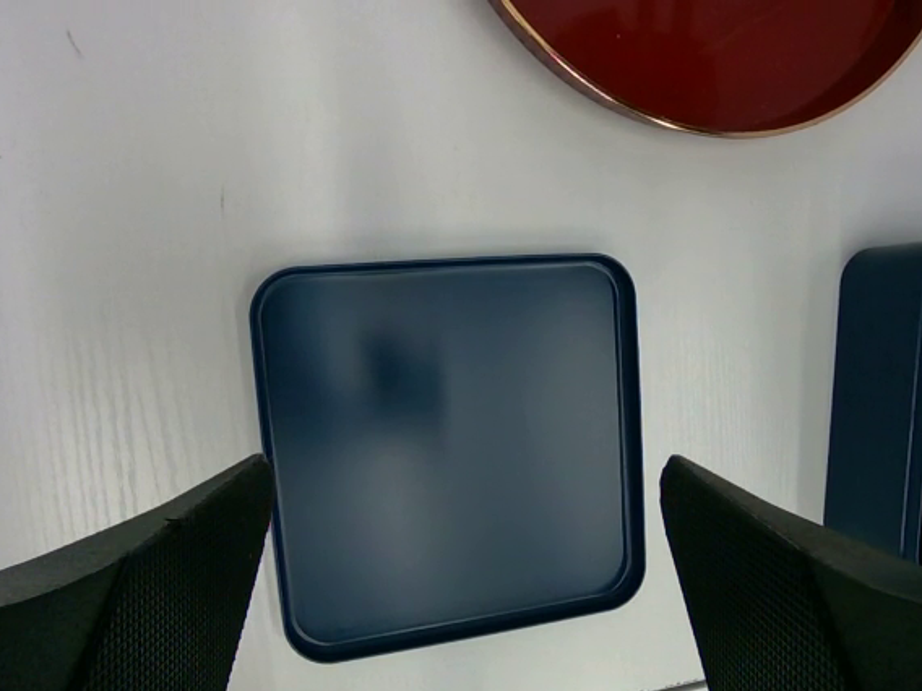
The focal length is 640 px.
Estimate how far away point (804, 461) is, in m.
0.367
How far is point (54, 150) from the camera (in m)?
0.253
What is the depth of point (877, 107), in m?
0.357
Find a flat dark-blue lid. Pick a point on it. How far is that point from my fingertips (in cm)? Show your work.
Where the fingertips would meet: pixel (466, 471), depth ≈ 14.9 cm
Flat dark-blue lid: pixel (447, 454), depth ≈ 30.8 cm
Forward = object depth − fingertip depth = 30.8 − 14.9 = 15.9 cm
Right of the fingertips ≈ -1.3 cm
Down from the fingertips ≈ 1.2 cm
Straight-line distance = √(forward² + right² + down²) = √(15.9² + (-1.3)² + 1.2²) = 16.0 cm
